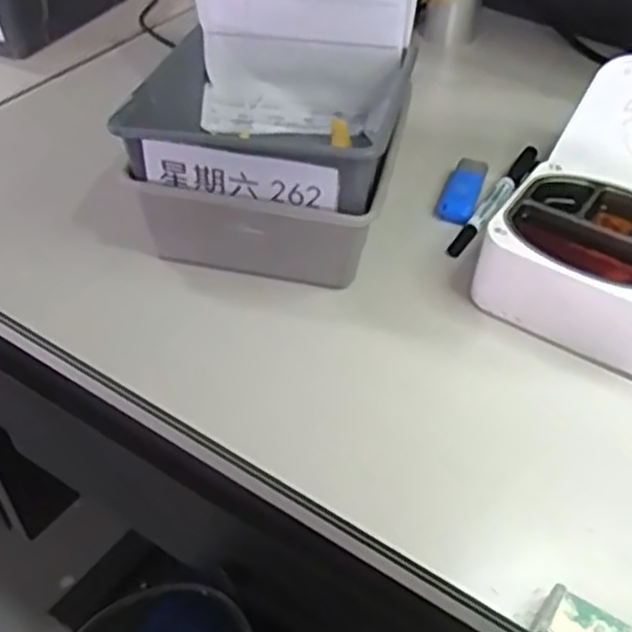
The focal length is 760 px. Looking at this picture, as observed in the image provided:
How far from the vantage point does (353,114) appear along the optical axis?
22.32 inches

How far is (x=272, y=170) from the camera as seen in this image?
43.3 centimetres

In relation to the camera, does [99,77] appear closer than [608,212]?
No

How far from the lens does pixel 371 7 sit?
52.3 centimetres

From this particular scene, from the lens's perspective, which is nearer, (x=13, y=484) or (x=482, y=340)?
(x=482, y=340)

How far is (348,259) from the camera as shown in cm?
46.6

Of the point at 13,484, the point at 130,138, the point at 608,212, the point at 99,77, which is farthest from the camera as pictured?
the point at 13,484

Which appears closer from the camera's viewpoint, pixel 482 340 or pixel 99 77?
pixel 482 340

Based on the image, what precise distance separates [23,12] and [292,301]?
362 millimetres

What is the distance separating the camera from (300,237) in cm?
45.2

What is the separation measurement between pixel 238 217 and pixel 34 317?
6.00 inches

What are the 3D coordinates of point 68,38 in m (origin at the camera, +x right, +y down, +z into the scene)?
(-0.218, -0.241, 0.698)

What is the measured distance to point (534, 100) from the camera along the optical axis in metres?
0.649

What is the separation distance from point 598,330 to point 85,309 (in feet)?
1.028

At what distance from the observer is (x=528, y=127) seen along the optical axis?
0.615 metres

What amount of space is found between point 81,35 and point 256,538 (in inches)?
18.82

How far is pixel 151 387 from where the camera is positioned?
1.624 feet

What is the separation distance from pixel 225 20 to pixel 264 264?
188mm

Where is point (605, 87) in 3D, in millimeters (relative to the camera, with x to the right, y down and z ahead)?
(200, -155, 542)

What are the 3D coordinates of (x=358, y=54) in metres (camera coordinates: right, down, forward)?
(0.030, -0.176, 0.540)

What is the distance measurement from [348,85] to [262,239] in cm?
16.0

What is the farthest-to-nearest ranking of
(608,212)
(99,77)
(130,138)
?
(99,77) > (608,212) > (130,138)

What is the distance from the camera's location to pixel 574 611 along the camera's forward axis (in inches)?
12.71
